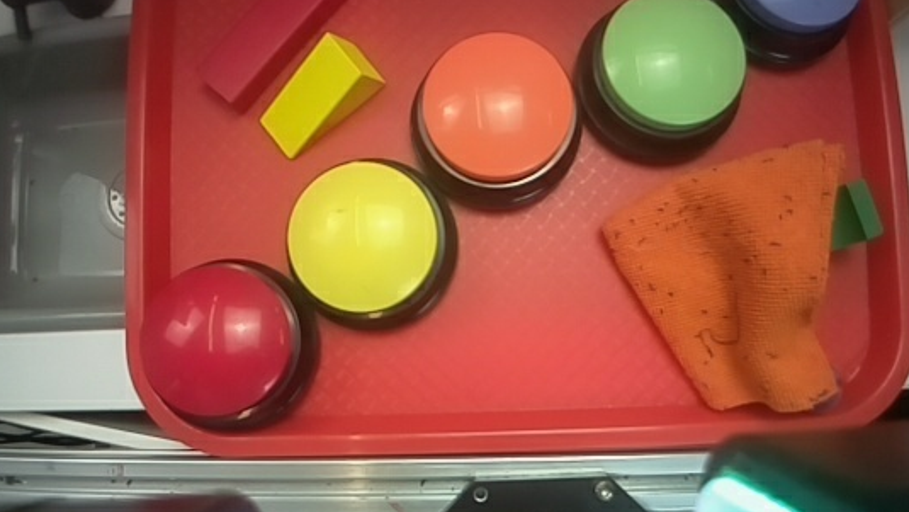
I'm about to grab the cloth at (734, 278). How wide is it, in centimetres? ~9.4 cm
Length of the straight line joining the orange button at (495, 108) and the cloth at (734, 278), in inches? ~5.4 in
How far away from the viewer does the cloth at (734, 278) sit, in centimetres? ~26.0 cm
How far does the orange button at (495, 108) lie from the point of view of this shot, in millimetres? ~261 mm
